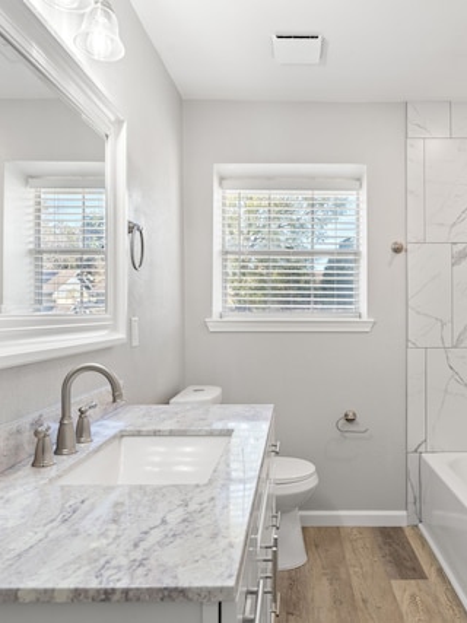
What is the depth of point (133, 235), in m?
1.904
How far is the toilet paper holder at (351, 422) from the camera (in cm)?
277.1
